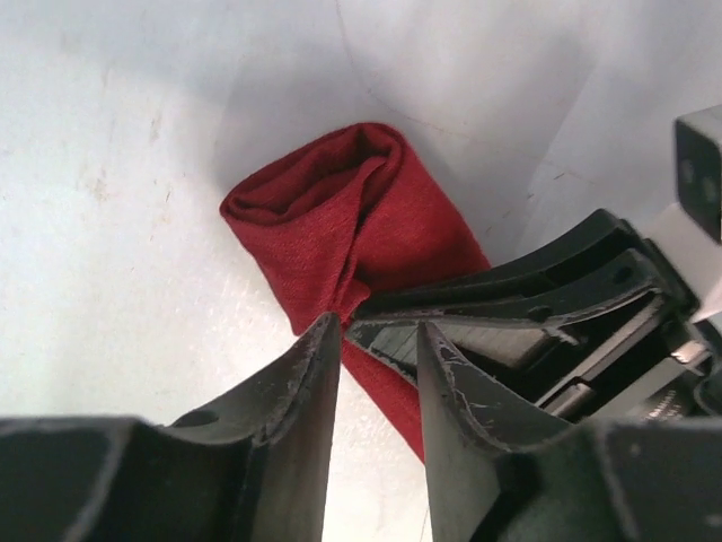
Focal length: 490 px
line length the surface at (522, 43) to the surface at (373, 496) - 281 millimeters
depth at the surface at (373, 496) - 322 millimeters
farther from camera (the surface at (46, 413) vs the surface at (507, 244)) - the surface at (507, 244)
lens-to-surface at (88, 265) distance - 188 millimeters
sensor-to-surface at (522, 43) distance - 203 millimeters
